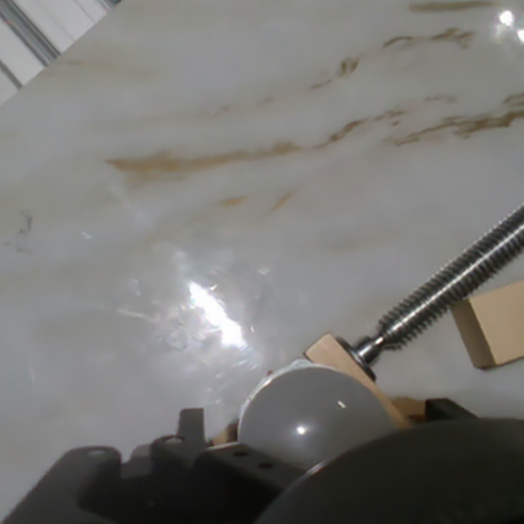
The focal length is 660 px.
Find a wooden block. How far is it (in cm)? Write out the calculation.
Location: (505, 325)
Edge pixels: (494, 289), (517, 358)
Size in the image = √((517 - 494)² + (358 - 289)²) = 73 px
True size ≈ 3.0 cm
Distance = focal length × true size / size in the image = 660 × 3.0 / 73 = 27.1 cm
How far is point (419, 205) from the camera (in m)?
0.32
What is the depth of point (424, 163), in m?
0.32
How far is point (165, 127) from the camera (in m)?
0.34
